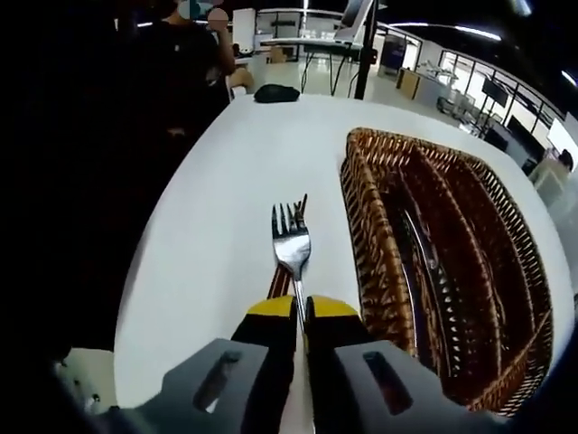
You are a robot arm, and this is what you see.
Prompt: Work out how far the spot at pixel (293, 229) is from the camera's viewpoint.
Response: ~14.9 cm

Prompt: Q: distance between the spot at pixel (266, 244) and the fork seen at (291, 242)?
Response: ~2.2 cm

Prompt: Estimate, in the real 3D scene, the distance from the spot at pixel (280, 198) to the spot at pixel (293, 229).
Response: ~4.3 cm

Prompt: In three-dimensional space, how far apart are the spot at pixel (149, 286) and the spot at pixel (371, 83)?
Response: ~550.9 cm

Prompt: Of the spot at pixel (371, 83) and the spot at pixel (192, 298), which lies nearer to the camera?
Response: The spot at pixel (192, 298)

